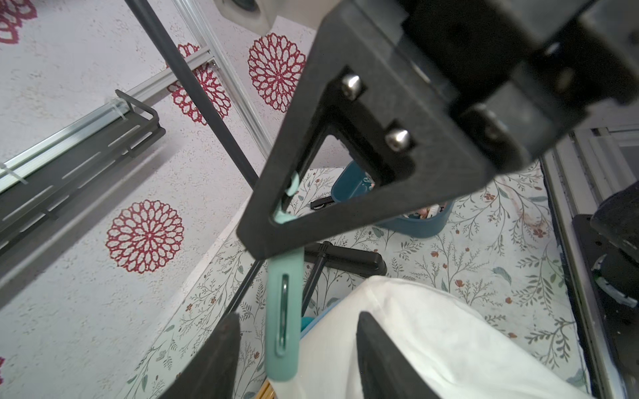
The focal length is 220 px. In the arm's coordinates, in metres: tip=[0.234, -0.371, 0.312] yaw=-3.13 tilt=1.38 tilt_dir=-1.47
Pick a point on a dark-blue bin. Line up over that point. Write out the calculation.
Dark-blue bin: pixel (427, 226)
Going straight down, the gripper lands: below the image
Error right in the image ~ 0.121 m
Error up in the image ~ 0.235 m
Image right, in the arm's axes = (cos(yaw), sin(yaw)) = (cos(-3.13), sin(-3.13)) = (-1.000, -0.012)
Image up, in the arm's axes = (-sin(yaw), cos(yaw)) = (0.012, -1.000)
Move = error right * image right + error up * image up = 0.121 * (-1.000, -0.012) + 0.235 * (0.012, -1.000) = (-0.118, -0.236) m
New position = tip + move = (0.234, -0.371) + (-0.118, -0.236) = (0.116, -0.607) m
Distance to move = sqrt((-0.118)**2 + (-0.236)**2) = 0.264 m
Lined up to begin with (within 0.02 m)? 0.264 >= 0.02, so no
